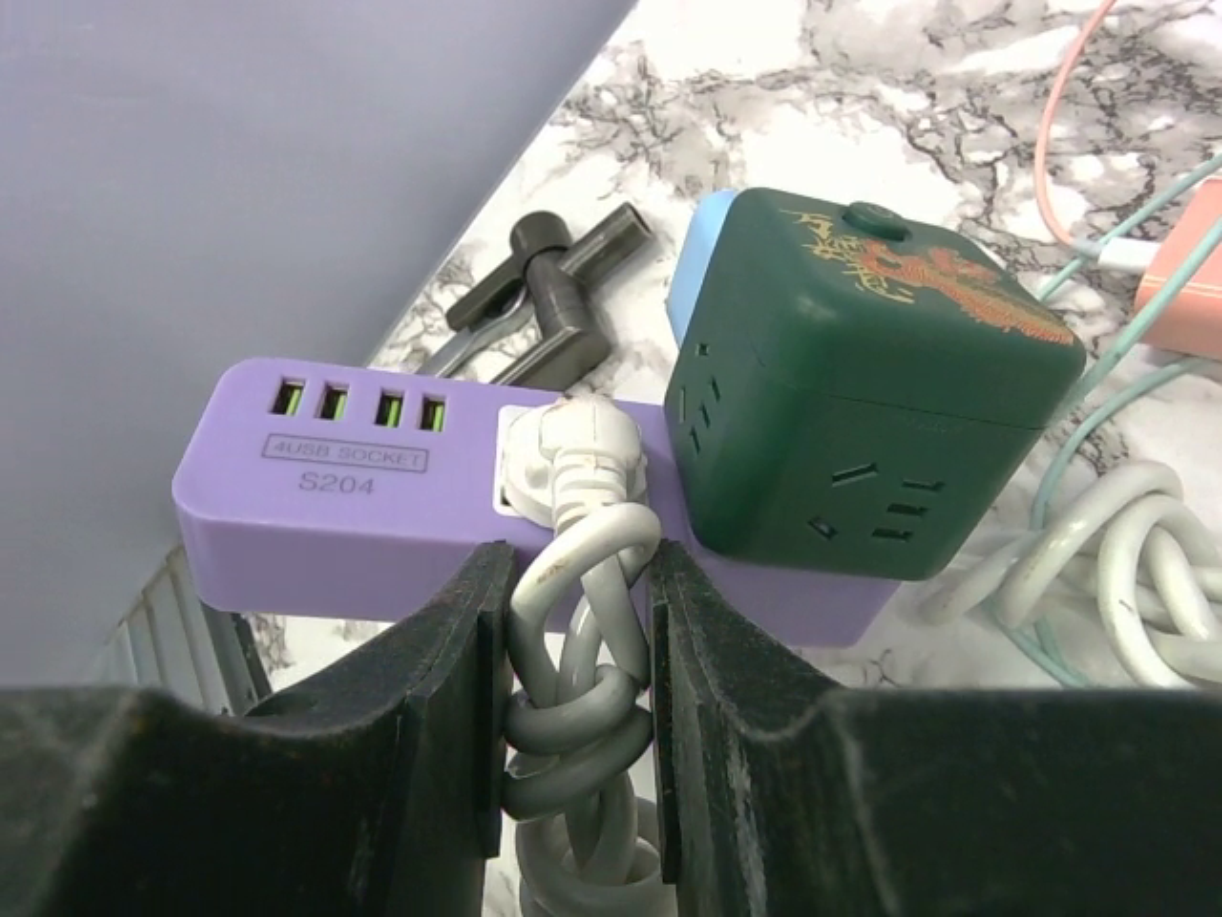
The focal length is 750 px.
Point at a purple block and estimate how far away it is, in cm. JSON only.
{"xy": [316, 516], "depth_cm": 14.4}
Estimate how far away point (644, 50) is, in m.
0.413
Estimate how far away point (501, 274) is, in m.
0.374
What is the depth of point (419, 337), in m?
0.433
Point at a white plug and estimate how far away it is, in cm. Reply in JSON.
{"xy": [575, 457], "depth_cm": 13.9}
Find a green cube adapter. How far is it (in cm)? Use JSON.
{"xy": [867, 381], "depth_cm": 11.9}
